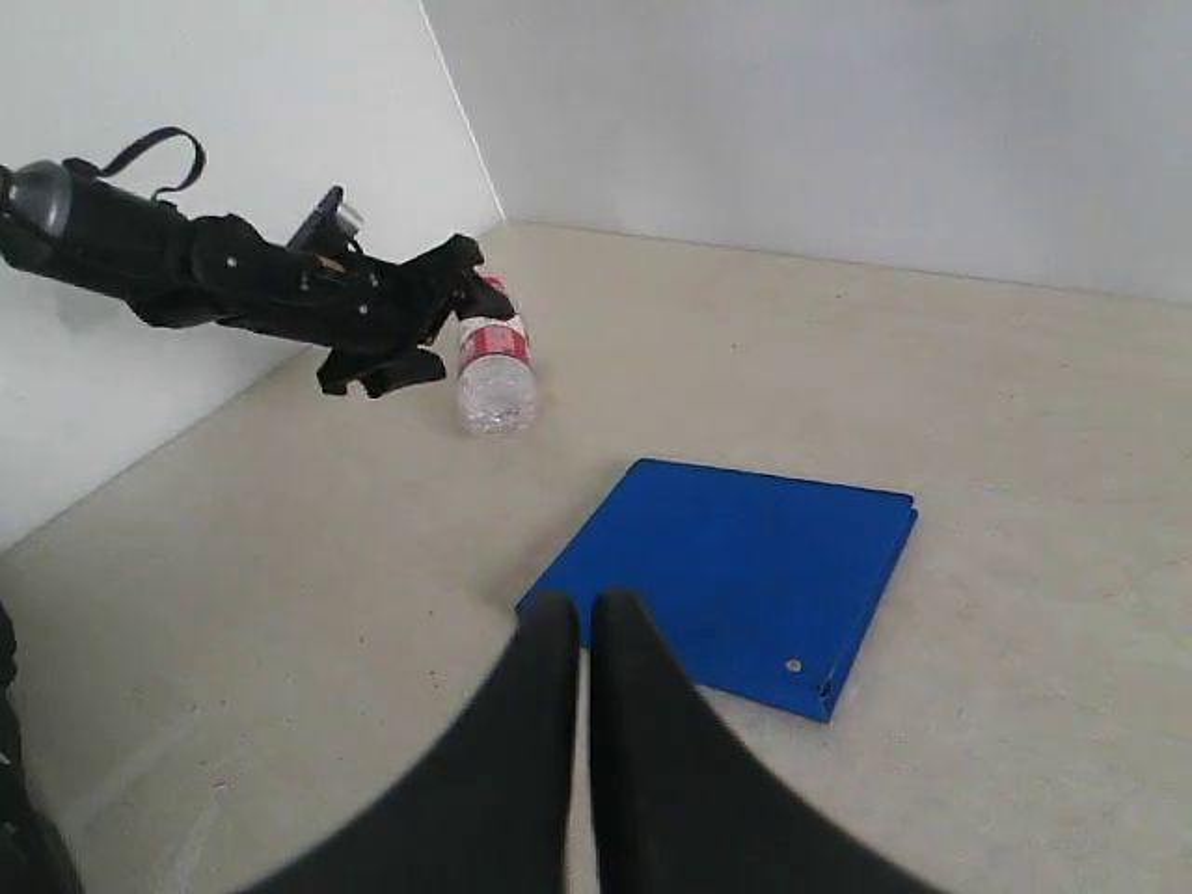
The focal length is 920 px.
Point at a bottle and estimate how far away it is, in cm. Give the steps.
Location: (498, 386)
Edge pixels: (461, 355), (528, 354)
Span in pixels = √((528 − 461)² + (355 − 354)²) = 67 px
Physical span ≈ 5.3 cm
Distance from the camera = focal length × physical span ÷ span in pixels = 920 × 5.3 ÷ 67 = 72.8 cm
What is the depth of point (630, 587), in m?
0.532
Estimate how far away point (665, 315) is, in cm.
82.2
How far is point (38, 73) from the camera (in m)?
0.773
